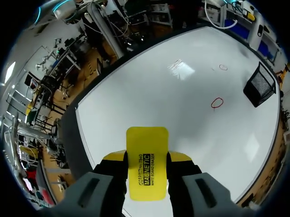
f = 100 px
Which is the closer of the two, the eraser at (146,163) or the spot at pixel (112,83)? That's the eraser at (146,163).
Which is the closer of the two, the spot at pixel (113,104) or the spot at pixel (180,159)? That's the spot at pixel (180,159).
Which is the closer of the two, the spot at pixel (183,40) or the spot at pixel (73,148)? That's the spot at pixel (73,148).
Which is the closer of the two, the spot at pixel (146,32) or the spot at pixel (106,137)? That's the spot at pixel (106,137).
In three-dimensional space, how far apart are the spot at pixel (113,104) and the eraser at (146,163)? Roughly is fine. About 205 mm, straight-line.
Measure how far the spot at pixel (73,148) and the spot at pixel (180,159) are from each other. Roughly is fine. Looks like 351 mm.
